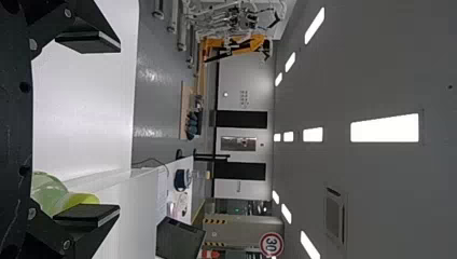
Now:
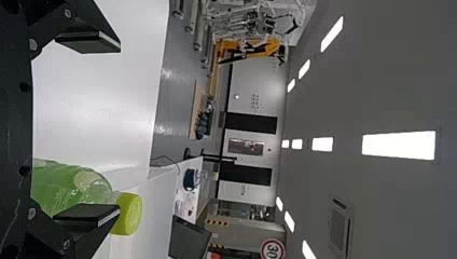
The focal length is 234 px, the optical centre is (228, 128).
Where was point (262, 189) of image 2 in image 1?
[258, 184]
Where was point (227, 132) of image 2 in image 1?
[219, 130]
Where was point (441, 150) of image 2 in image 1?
[424, 132]
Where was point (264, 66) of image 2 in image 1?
[250, 62]
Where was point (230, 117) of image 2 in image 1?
[220, 115]
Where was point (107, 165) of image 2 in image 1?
[79, 170]
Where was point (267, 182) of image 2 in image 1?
[262, 177]
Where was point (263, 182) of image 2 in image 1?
[258, 177]
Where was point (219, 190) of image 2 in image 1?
[215, 189]
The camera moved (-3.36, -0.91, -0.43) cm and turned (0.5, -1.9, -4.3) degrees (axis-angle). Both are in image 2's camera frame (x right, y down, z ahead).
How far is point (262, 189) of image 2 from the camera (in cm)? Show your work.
Match in image 1: (258, 184)
Lens distortion: small
With the camera's turn undone = (258, 184) rotated by (-0.5, 1.9, 4.3) degrees = (262, 189)
Disparity in x = 262 - 262 = 0 px, too small to triangulate
Depth ≈ 803.8 cm
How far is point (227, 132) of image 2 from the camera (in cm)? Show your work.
Match in image 1: (219, 130)
Lens distortion: small
With the camera's turn undone = (219, 130) rotated by (-0.5, 1.9, 4.3) degrees = (227, 132)
Disparity in x = 227 - 227 = 0 px, too small to triangulate
Depth ≈ 761.5 cm
